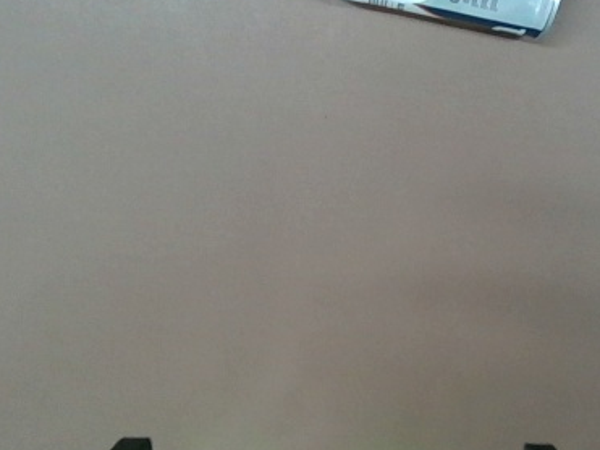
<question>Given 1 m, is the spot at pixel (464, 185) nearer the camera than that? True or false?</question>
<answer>True.</answer>
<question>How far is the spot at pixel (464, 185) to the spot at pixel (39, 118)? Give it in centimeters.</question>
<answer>45.9</answer>
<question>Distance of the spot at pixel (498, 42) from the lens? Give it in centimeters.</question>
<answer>62.4</answer>
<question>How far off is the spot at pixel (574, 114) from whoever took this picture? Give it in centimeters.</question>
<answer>63.0</answer>
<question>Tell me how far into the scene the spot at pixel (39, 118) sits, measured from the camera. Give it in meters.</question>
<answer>0.705</answer>
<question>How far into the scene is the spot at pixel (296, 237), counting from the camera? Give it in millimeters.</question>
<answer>701</answer>
